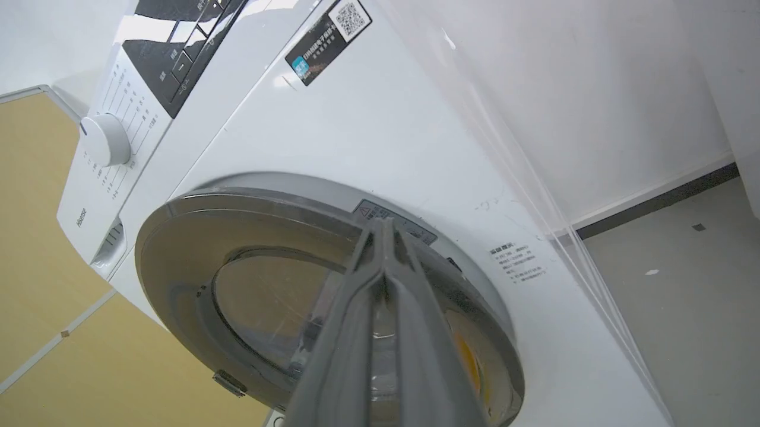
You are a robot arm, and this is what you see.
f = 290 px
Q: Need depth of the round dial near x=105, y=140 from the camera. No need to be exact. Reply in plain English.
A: The round dial near x=105, y=140 sits 12 inches from the camera.
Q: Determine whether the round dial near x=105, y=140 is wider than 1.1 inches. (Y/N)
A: Y
